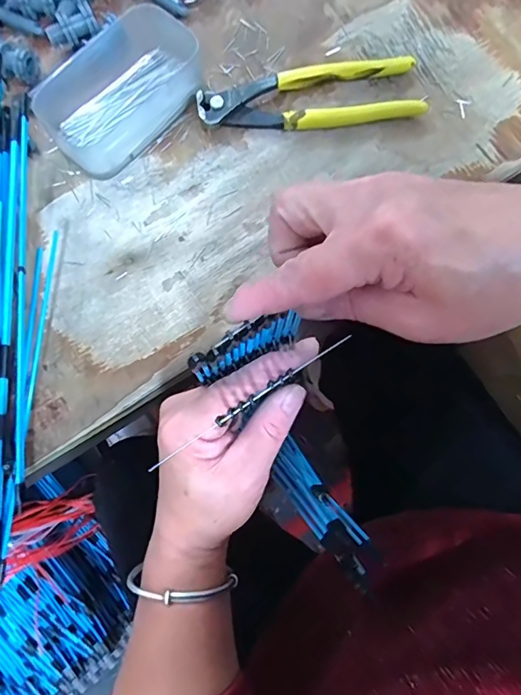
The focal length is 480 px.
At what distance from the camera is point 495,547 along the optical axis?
0.247 meters

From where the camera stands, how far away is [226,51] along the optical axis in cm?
37.4

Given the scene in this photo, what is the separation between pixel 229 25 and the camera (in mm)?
381

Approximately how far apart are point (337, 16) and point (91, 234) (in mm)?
263

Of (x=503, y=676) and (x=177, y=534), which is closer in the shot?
(x=503, y=676)

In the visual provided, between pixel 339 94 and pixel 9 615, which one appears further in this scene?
pixel 9 615

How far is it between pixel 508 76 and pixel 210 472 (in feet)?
1.213

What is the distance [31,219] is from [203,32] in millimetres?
201

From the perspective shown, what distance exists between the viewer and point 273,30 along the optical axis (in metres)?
0.380

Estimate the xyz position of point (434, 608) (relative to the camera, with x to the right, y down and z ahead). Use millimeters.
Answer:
(80, 121, 221)

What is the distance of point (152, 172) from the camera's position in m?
0.350

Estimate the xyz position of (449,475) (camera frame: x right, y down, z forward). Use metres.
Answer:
(0.172, 0.116, 0.436)

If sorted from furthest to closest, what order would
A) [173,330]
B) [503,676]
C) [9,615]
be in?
[9,615]
[173,330]
[503,676]

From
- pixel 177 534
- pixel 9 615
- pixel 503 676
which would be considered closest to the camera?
pixel 503 676

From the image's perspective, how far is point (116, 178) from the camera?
0.349 meters

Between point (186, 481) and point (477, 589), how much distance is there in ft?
0.471

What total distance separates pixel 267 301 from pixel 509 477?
0.343 meters

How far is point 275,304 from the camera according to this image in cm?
18.6

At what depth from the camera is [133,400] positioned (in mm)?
313

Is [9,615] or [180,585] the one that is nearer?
[180,585]

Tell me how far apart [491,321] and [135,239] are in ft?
0.813

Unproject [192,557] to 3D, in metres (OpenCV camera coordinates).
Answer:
(-0.036, 0.111, 0.253)

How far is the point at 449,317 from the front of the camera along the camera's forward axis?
0.171 meters
